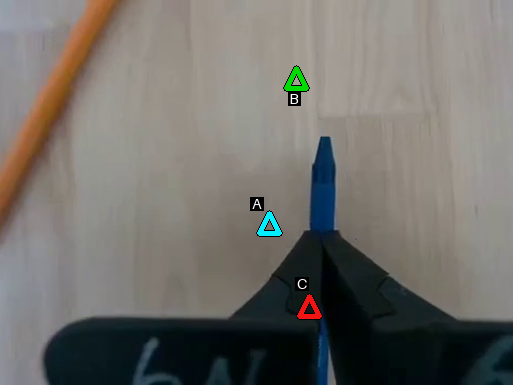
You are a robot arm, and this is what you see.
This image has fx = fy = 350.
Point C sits 6.3 centimetres from the camera.
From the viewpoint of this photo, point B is 13.0 centimetres away.
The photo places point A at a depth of 12.9 centimetres.
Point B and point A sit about 5.6 centimetres from each other.
